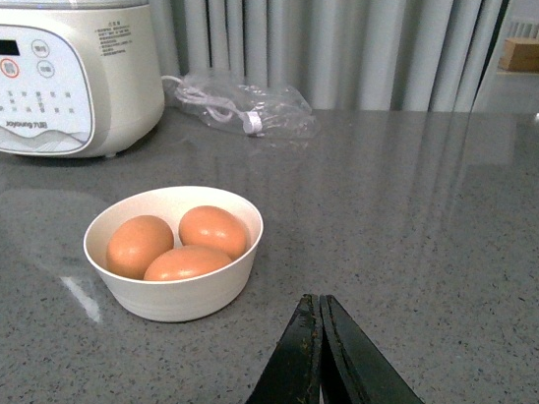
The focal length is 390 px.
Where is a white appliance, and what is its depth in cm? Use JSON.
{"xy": [61, 73], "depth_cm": 38.9}
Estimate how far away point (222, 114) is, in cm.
59.1
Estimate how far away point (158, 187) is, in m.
0.42
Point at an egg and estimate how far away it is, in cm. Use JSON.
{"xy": [208, 225], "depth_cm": 28.2}
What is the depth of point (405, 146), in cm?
54.6
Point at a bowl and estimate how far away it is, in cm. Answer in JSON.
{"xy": [188, 299], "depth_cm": 23.3}
